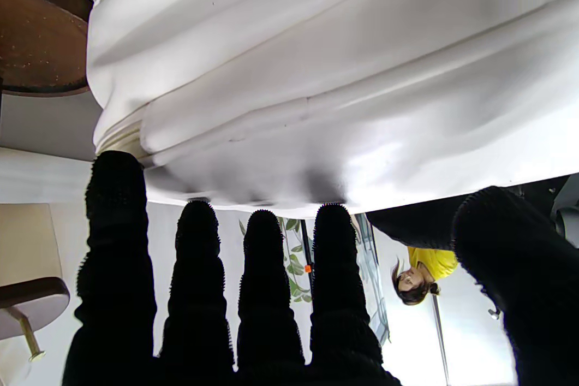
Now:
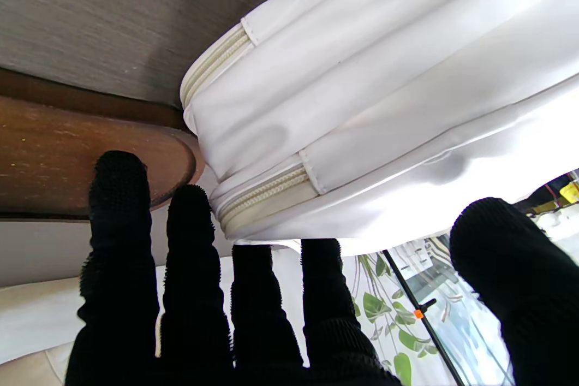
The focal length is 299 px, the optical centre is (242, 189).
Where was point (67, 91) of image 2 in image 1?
out of view
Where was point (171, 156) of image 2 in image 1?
[74, 45]
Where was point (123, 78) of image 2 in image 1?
out of view
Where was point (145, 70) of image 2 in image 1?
out of view
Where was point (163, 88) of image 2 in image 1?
out of view
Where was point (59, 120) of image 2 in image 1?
out of view
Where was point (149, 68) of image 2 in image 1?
out of view
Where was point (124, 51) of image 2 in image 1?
out of view
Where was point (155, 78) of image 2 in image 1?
out of view
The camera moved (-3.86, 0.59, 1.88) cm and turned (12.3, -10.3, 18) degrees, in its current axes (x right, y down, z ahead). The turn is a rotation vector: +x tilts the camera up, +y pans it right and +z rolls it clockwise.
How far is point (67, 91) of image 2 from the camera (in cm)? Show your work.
Match in image 1: out of view, so can't triangulate
Estimated depth ~ 13.3 cm
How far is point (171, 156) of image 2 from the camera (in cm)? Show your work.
Match in image 1: (74, 45)
Lens distortion: small
Without the rotation = (74, 45) rotated by (-12.3, 10.3, -18) degrees = (124, 167)
Shift in x = 124 - 171 = -47 px
Pixels from centre = 124 - 242 = -118 px
Depth = (focal length * move right - pixels from centre * move ahead) / shift = (299 * (-3.86) - (-118) * 1.88) / (-47) = (-1154.14 - (-221.84)) / (-47) = -932.3 / (-47) = 19.8 cm
